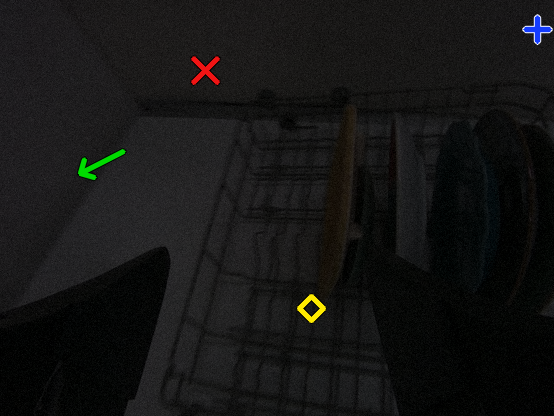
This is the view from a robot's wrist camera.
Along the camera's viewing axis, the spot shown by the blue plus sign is 45 cm out.
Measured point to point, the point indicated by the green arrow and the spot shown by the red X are 33 cm apart.
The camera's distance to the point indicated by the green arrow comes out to 69 cm.
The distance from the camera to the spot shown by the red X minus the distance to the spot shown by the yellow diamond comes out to 21 cm.
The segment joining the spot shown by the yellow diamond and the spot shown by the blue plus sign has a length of 47 cm.
